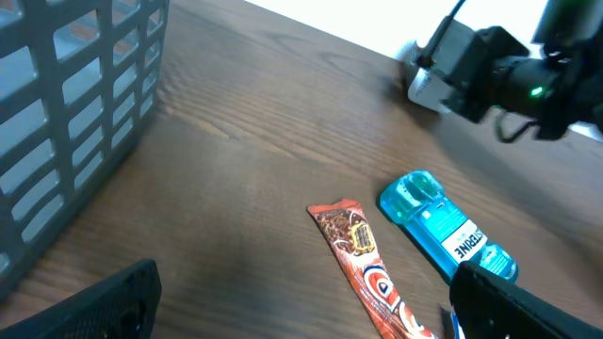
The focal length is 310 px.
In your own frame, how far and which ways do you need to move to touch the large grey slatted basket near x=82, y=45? Your fingertips get to the large grey slatted basket if you move the hand 9.2 cm to the left, 6.3 cm up and 6.6 cm forward.
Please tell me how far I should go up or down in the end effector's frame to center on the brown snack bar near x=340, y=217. The up/down offset of the brown snack bar near x=340, y=217 from the tool axis, in the gripper frame, is 8.3 cm down.
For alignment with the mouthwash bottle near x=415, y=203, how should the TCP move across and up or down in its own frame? Aligning the claw with the mouthwash bottle near x=415, y=203 in the end effector's frame takes 10.7 cm to the right and 8.4 cm down.
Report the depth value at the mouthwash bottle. Along the camera's viewing axis, the mouthwash bottle is 29.1 cm out.
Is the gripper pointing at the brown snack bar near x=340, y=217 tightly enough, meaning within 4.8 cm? no
